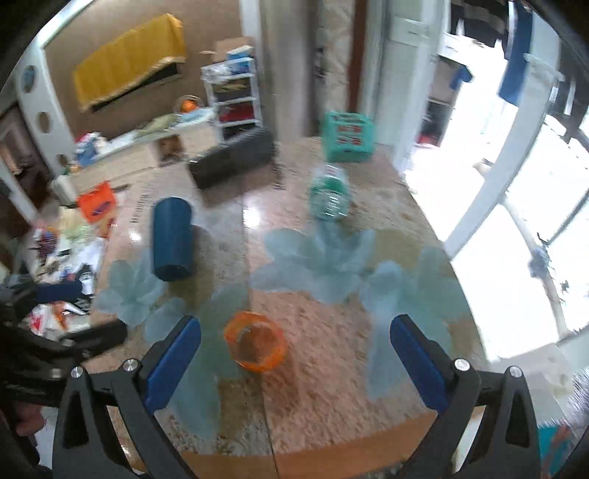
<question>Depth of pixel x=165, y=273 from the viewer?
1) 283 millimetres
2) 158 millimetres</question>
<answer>1</answer>
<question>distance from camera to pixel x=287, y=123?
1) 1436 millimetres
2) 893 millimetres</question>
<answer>1</answer>
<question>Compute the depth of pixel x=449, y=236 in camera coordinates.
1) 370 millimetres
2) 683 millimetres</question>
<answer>2</answer>
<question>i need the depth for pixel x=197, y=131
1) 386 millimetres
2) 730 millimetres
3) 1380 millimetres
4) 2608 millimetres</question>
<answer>3</answer>
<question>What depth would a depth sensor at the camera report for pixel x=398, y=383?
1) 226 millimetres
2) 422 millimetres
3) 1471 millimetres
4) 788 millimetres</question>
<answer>1</answer>
